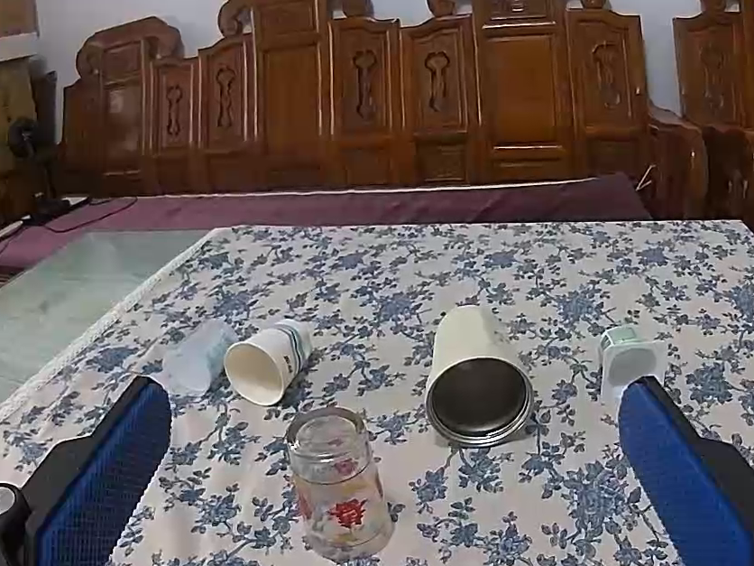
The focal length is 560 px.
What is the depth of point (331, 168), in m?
1.657
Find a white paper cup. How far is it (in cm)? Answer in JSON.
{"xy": [260, 364], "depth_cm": 52.6}
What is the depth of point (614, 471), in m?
0.397
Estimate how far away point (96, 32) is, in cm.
186.9
